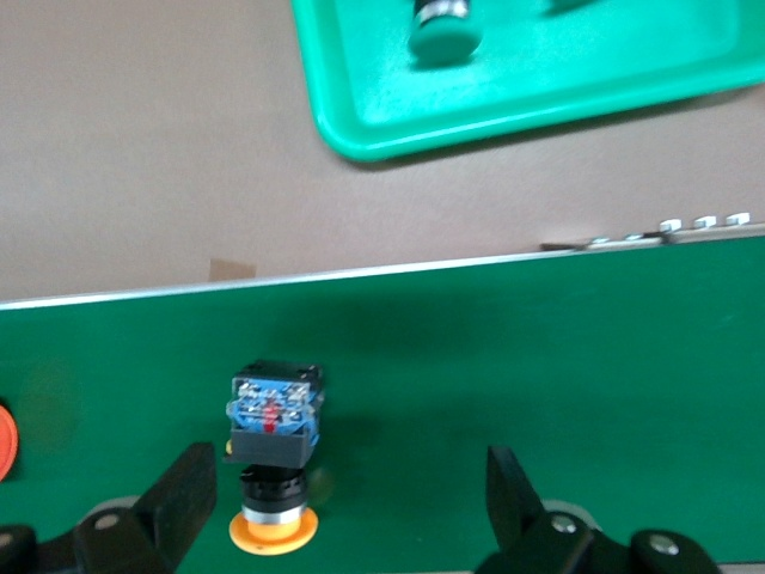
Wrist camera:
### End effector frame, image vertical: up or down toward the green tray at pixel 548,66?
up

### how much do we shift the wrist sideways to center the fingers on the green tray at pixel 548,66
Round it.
right by 10 centimeters

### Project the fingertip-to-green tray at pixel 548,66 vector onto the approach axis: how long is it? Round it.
11 centimeters

